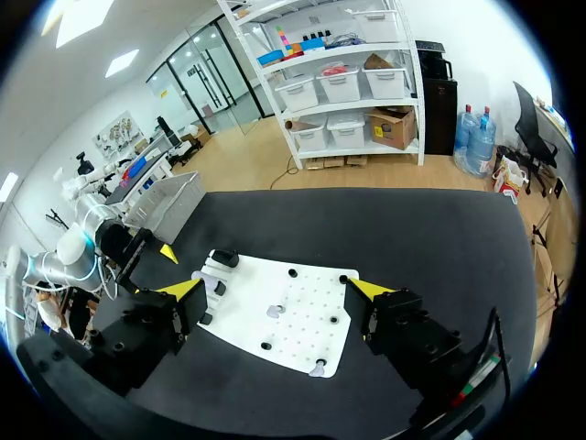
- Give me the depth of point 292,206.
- 0.408 m.
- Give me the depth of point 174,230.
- 0.490 m.
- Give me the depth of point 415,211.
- 0.282 m.
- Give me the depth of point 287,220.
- 0.386 m.
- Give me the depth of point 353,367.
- 0.171 m.
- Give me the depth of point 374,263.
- 0.259 m.
